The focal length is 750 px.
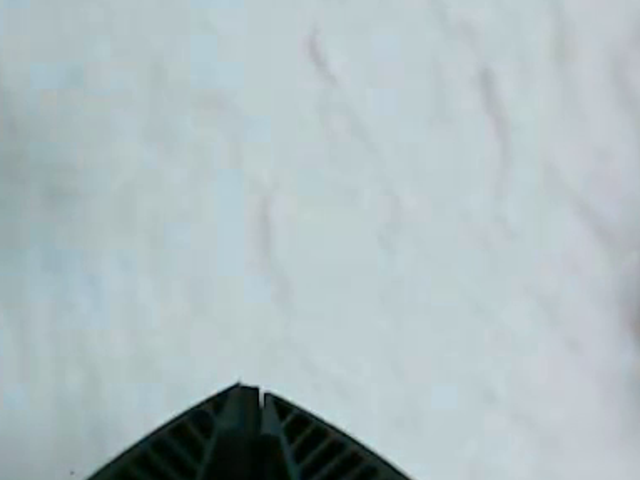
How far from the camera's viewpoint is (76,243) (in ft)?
0.63

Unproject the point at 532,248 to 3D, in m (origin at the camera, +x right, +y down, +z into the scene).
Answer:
(0.053, 0.002, 0.192)

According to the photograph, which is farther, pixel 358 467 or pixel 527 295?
pixel 527 295

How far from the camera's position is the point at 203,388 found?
0.20m

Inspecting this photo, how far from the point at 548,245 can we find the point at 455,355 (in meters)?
0.04

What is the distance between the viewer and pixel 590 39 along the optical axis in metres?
0.18

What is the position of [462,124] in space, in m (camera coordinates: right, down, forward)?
(0.034, -0.028, 0.186)

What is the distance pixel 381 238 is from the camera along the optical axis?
0.629ft

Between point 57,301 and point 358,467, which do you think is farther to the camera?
point 57,301

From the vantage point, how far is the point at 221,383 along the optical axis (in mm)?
200

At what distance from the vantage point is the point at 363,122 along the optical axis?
0.611 ft

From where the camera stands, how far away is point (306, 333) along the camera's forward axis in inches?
7.76

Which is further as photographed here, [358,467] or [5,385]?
[5,385]

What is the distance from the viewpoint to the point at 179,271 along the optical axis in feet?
0.64

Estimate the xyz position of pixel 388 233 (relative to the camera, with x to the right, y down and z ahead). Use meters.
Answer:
(0.017, -0.002, 0.192)

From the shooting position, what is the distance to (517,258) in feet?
0.63

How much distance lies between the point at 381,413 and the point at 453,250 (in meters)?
0.05

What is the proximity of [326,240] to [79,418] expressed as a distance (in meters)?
0.08

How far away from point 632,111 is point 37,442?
0.18 metres

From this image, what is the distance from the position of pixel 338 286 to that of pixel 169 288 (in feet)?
0.14

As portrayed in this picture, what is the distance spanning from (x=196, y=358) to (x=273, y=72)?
0.08m
